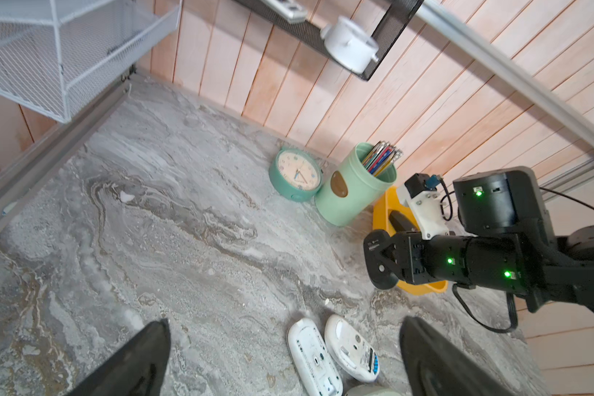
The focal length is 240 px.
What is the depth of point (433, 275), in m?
0.328
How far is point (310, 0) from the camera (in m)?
0.479
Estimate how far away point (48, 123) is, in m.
0.436
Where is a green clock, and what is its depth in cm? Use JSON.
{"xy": [294, 170], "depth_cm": 55.0}
